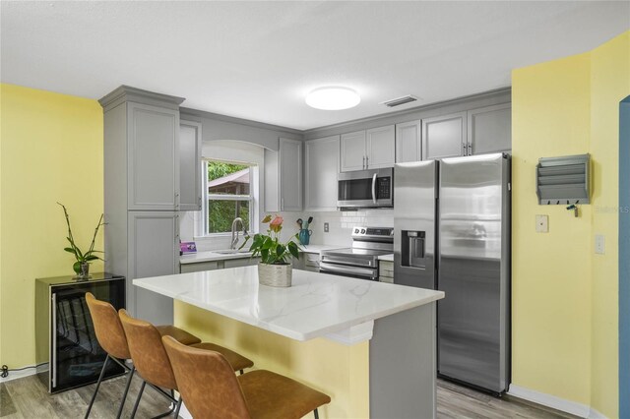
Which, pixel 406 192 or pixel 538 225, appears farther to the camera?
pixel 406 192

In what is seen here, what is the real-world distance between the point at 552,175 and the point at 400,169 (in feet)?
3.90

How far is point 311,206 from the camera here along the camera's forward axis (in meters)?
5.00

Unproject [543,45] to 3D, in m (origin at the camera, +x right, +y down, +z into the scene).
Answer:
(1.43, -1.02, 2.48)

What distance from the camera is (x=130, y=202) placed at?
337 centimetres

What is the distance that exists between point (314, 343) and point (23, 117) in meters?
3.16

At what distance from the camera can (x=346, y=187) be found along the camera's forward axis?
4461mm

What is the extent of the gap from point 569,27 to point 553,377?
2.23 meters

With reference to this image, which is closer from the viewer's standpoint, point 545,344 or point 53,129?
point 545,344

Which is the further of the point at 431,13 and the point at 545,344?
the point at 545,344

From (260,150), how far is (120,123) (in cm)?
189

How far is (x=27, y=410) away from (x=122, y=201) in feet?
5.35

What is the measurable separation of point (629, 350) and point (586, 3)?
1.90m

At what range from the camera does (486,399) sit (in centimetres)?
286

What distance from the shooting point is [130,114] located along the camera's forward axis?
11.0 feet

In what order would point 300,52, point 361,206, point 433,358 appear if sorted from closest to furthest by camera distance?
point 433,358, point 300,52, point 361,206

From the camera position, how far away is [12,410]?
8.86 feet

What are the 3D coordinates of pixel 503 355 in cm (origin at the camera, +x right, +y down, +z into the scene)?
(136, 106, 287)

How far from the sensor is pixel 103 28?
2215 millimetres

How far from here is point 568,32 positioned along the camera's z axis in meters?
2.30

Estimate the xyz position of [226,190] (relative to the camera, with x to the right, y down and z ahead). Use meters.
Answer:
(-1.07, -0.23, 4.82)

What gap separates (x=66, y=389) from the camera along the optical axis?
304 cm

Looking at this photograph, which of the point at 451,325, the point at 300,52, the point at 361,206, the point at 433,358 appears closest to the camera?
the point at 433,358
